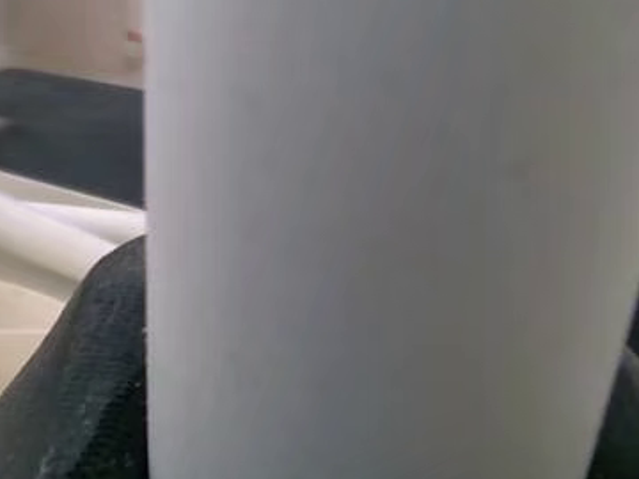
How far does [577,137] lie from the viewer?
50 mm

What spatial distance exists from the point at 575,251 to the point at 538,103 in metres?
0.012

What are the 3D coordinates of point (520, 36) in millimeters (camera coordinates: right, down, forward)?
(13, -13, 46)

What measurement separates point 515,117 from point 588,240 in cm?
1.2

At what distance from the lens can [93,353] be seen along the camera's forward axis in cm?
6.1

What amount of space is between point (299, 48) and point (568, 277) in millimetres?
26

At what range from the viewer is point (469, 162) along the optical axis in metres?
0.049

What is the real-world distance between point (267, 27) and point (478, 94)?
0.014 m

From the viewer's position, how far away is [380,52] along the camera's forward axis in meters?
0.045

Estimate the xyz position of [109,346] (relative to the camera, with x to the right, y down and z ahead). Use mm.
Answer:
(-18, 9, 61)

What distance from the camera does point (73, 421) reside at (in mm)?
58

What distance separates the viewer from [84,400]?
0.194 ft

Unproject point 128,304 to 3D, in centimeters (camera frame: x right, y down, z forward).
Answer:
(-1.7, 0.6, 6.5)

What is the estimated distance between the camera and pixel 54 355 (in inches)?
2.47

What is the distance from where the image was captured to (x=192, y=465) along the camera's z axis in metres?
0.056

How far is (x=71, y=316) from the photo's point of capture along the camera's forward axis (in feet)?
0.219
